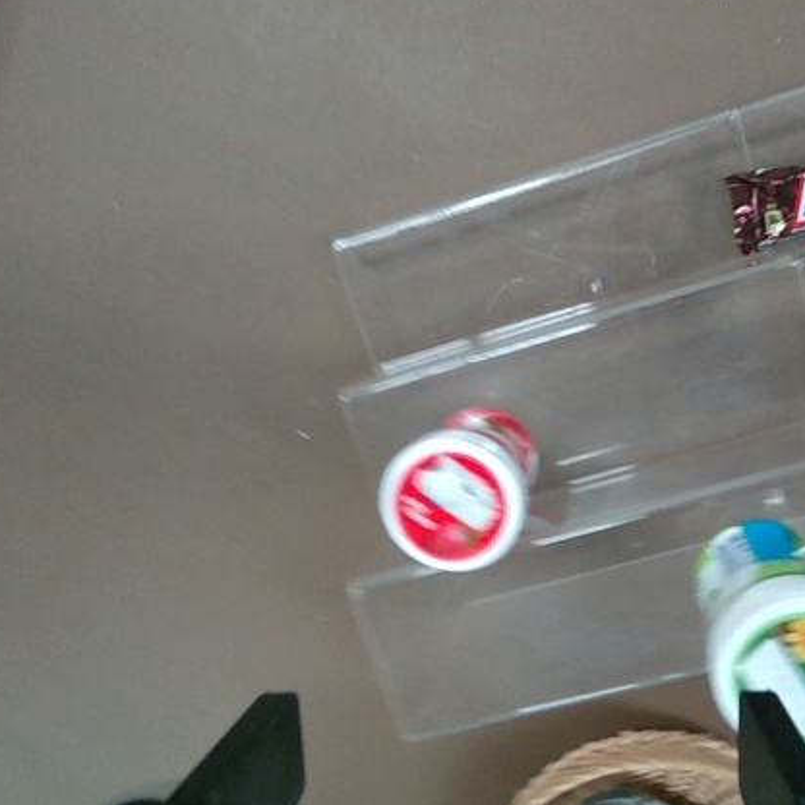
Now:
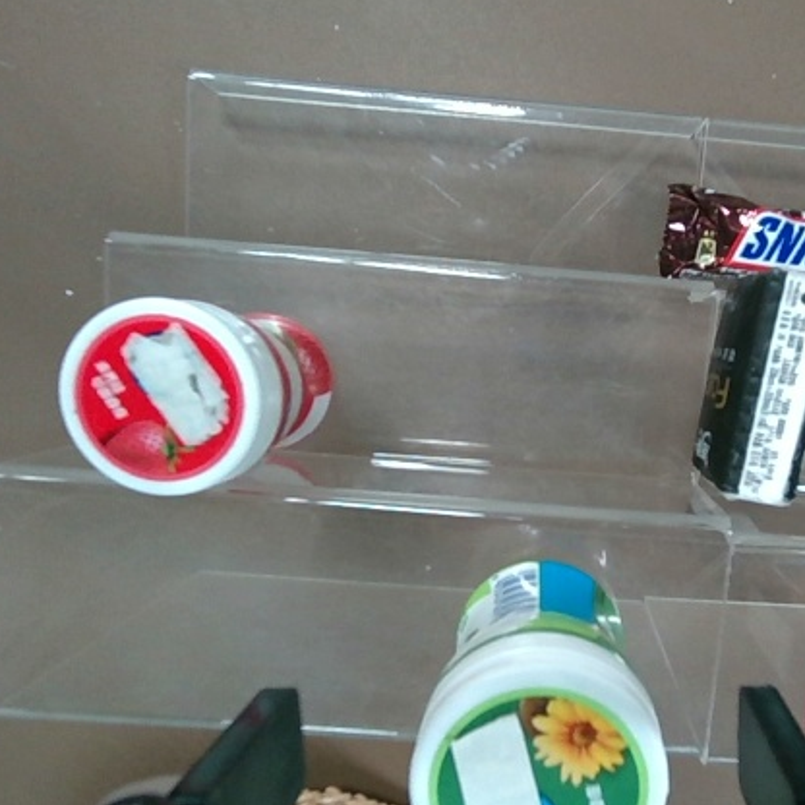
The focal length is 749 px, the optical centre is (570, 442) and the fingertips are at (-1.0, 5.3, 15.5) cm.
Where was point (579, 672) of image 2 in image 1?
[802, 599]
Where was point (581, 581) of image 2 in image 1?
[774, 529]
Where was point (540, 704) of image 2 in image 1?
[784, 626]
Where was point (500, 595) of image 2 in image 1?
[721, 558]
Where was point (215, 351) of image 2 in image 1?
[472, 463]
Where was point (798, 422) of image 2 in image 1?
out of view
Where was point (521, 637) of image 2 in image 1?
[755, 587]
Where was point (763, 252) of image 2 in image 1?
out of view
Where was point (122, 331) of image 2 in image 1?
[411, 472]
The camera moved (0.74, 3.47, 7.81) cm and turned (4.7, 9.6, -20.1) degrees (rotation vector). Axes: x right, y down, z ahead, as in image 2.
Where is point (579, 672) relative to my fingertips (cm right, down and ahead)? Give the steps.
Same point in image 1: (802, 599)
Lens distortion: small
With the camera's turn undone = (802, 599) rotated by (-4.7, -9.6, 20.1) degrees = (599, 706)
Shift in y = 706 − 672 = 34 px
Pixels from centre = 706 − 442 = 264 px
Depth = (focal length × move down − pixels from centre × move ahead) / shift = (749 × 3.47 − 264 × 7.81) / 34 = (2599.03 − 2061.84) / 34 = 537.19 / 34 = 15.8 cm
Right of the camera = (x − centre x) × depth / focal length = (579 − 570) × 15.8 / 749 = 0.2 cm
Down from the camera = (y − centre y) × depth / focal length = (672 − 442) × 15.8 / 749 = 4.9 cm
Offset = (right, down, depth) − fingertips = (0.2, 4.9, 15.8) − (-1.0, 5.3, 15.5) = (1.2, -0.4, 0.3) cm
Between the fingers? yes
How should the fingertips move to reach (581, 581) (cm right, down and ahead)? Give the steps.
Same point in image 1: (774, 529)
Lens distortion: small
With the camera's turn undone = (774, 529) rotated by (-4.7, -9.6, 20.1) degrees = (597, 631)
Shift in y = 631 − 581 = 50 px
Pixels from centre = 631 − 442 = 189 px
Depth = (focal length × move down − pixels from centre × move ahead) / shift = (749 × 3.47 − 189 × 7.81) / 50 = (2599.03 − 1476.09) / 50 = 1122.94 / 50 = 22.5 cm
Right of the camera = (x − centre x) × depth / focal length = (581 − 570) × 22.5 / 749 = 0.3 cm
Down from the camera = (y − centre y) × depth / focal length = (581 − 442) × 22.5 / 749 = 4.2 cm
Offset = (right, down, depth) − fingertips = (0.3, 4.2, 22.5) − (-1.0, 5.3, 15.5) = (1.3, -1.1, 7.0) cm
Between the fingers? no
